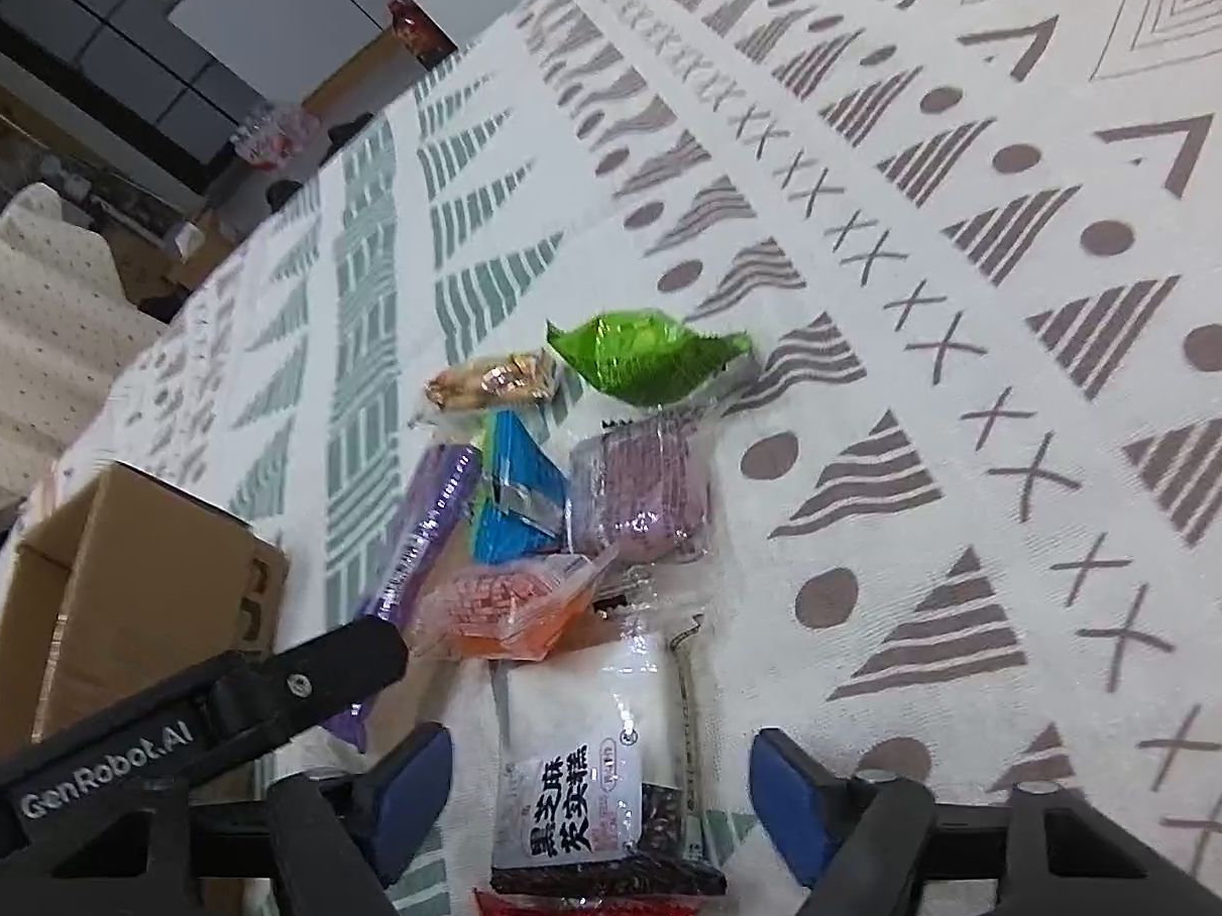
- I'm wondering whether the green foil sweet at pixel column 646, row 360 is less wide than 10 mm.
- No.
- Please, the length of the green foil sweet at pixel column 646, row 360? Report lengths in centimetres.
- 5.3 cm.
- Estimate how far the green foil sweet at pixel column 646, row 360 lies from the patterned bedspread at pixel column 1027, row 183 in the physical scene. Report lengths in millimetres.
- 135 mm.
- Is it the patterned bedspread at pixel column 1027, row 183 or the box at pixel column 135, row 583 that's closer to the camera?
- The patterned bedspread.
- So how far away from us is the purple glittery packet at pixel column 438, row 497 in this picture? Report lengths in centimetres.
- 23.2 cm.
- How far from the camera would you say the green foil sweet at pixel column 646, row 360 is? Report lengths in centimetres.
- 20.6 cm.
